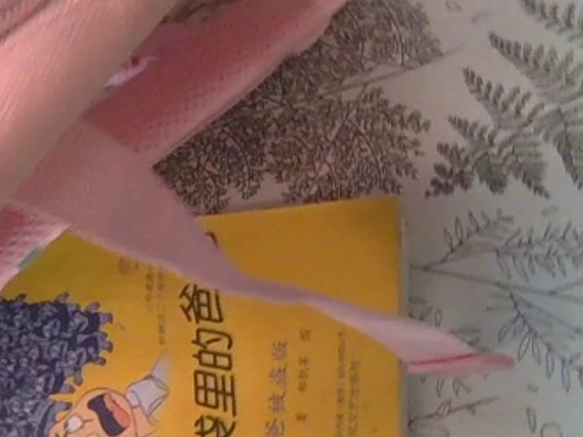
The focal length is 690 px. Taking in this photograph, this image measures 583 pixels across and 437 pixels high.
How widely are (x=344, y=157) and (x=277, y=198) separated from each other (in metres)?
0.03

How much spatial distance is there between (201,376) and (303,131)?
0.351ft

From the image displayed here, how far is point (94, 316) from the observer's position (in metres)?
0.26

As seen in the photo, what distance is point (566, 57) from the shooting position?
10.10 inches

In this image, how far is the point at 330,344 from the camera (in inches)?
8.69

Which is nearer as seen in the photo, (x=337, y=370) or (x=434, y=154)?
(x=337, y=370)

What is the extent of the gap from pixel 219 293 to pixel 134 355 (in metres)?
0.04

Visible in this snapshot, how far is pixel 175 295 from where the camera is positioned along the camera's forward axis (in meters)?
0.25

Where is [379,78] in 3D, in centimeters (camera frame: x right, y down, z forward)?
(3.5, -5.6, 27.9)

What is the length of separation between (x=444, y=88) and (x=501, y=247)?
0.07m

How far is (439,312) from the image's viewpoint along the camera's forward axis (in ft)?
0.76

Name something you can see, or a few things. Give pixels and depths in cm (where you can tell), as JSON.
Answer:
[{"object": "yellow book", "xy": [250, 399], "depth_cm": 22.2}, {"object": "pink strap", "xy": [198, 249]}]

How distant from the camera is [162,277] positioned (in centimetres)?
25.1

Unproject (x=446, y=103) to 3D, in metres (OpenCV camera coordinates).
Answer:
(0.058, -0.043, 0.264)

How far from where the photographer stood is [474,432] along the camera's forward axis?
0.21 meters

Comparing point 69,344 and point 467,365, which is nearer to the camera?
point 467,365

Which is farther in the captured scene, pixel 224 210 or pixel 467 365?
pixel 224 210

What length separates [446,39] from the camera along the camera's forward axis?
27.7 centimetres
